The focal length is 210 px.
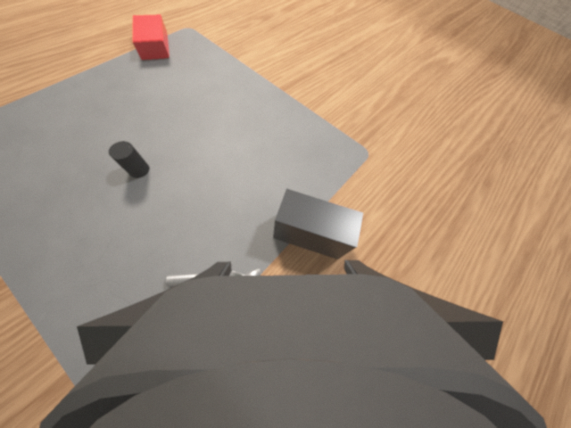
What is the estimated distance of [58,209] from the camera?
0.623 feet

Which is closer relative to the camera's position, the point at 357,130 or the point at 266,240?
the point at 266,240

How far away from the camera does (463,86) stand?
0.314 metres

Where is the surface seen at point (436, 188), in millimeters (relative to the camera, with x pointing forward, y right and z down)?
(235, 166, -28)

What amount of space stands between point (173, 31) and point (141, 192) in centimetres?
26.4

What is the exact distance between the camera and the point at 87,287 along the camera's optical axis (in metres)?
0.167

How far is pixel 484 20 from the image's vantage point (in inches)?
15.82

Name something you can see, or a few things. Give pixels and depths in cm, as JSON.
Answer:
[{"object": "cap", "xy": [128, 159], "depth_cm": 18.6}, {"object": "block", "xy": [317, 225], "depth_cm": 15.7}]

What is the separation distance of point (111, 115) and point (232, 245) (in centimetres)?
20.6

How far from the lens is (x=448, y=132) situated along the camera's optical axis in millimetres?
272

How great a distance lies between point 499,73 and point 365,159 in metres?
0.305

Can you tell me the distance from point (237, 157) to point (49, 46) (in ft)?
0.973

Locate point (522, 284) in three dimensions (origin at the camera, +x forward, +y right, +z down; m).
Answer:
(0.199, 0.221, 0.066)

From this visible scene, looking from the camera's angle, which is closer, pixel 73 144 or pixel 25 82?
pixel 73 144

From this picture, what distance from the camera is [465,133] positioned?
0.274 metres

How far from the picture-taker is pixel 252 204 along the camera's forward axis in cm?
20.8

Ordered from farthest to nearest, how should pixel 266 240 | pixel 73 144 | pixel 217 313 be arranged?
pixel 73 144, pixel 266 240, pixel 217 313

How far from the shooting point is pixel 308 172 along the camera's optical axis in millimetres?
228
